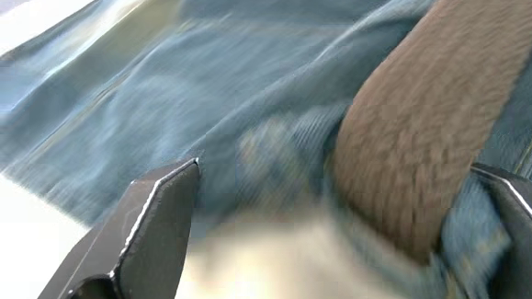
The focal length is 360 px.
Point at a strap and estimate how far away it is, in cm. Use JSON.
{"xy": [417, 123], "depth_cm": 8.4}
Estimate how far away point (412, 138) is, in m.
0.082
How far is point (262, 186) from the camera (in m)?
0.104
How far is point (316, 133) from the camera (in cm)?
9.8
